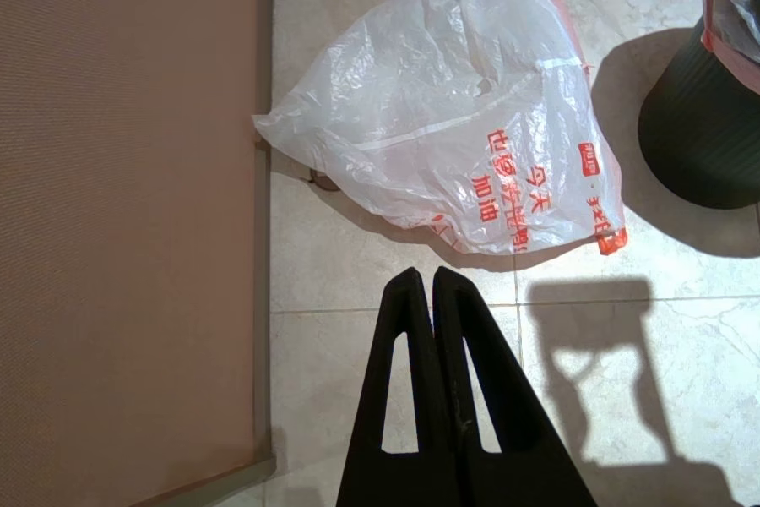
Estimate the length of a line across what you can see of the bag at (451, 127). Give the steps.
Physical size: about 37.8 cm
Edges: (256, 127), (598, 127)
Size in the image = 598 - 256 = 342 px
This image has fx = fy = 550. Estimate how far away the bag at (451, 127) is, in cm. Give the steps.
Depth = focal length * physical size / size in the image = 550 * 37.8 / 342 = 60.8 cm
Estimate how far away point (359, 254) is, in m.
0.690
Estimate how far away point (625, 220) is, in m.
0.657
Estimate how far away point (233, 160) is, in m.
0.583
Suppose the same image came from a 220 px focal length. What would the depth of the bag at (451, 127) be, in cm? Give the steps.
Depth = focal length * physical size / size in the image = 220 * 37.8 / 342 = 24.3 cm
